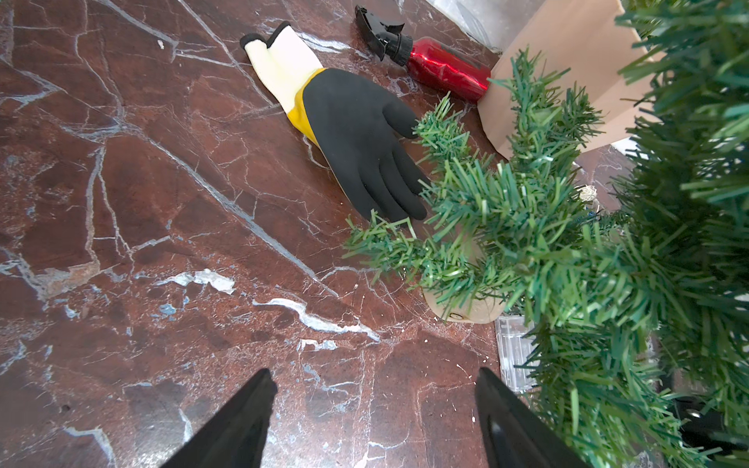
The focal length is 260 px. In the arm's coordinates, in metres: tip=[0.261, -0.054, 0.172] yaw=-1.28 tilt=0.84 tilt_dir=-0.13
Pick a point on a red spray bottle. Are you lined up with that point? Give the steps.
Red spray bottle: at (438, 65)
Spot straight below the gripper: (298, 340)
Gap right in the image ≈ 0.145 m
Gap up in the image ≈ 0.311 m
Image right, in the arm's axes = (cos(yaw), sin(yaw)) = (cos(-1.28), sin(-1.28)) = (0.287, -0.958)
Image up, in the arm's axes = (-sin(yaw), cos(yaw)) = (0.958, 0.287)
Move = gap right * image right + gap up * image up = 0.145 * (0.287, -0.958) + 0.311 * (0.958, 0.287) = (0.340, -0.050) m
Goal = tip + move = (0.261, -0.054) + (0.340, -0.050) = (0.601, -0.104) m
Distance to move = sqrt(0.340^2 + (-0.050)^2) = 0.344 m
Lined up (within 0.02 m)? 0.344 >= 0.02, so no
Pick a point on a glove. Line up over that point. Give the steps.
Glove: at (341, 109)
Spot straight below the gripper: (298, 340)
Gap right in the image ≈ 0.022 m
Gap up in the image ≈ 0.213 m
Image right, in the arm's axes = (cos(yaw), sin(yaw)) = (cos(-1.28), sin(-1.28)) = (0.287, -0.958)
Image up, in the arm's axes = (-sin(yaw), cos(yaw)) = (0.958, 0.287)
Move = gap right * image right + gap up * image up = 0.022 * (0.287, -0.958) + 0.213 * (0.958, 0.287) = (0.210, 0.040) m
Goal = tip + move = (0.261, -0.054) + (0.210, 0.040) = (0.471, -0.014) m
Distance to move = sqrt(0.210^2 + 0.040^2) = 0.214 m
Lined up to begin with (within 0.02 m)? 0.214 >= 0.02, so no
